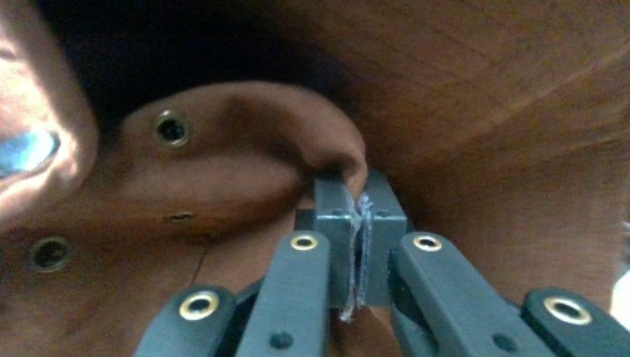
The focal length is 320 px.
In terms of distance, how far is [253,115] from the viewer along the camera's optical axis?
9.8 centimetres

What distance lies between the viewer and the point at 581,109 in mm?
91

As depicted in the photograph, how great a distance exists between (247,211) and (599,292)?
0.385ft

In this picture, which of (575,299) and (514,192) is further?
(514,192)

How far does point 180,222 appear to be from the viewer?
127 mm

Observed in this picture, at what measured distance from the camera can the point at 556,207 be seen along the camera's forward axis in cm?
10.6

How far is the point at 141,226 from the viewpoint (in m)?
0.123

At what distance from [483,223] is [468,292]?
85 mm

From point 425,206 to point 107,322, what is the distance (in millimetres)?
144

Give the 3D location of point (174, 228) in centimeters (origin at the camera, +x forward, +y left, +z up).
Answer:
(13.0, 5.7, -2.0)

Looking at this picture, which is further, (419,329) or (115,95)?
(115,95)

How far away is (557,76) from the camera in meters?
0.089

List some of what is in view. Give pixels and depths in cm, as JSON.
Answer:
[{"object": "hat", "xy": [482, 112], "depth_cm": 10.7}]

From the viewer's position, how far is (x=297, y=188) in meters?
0.129

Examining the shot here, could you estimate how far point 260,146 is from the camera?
0.113 meters

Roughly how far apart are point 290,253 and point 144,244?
0.090 m

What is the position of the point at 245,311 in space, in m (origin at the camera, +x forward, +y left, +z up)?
(0.066, 0.014, -0.027)

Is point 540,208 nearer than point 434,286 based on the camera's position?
No
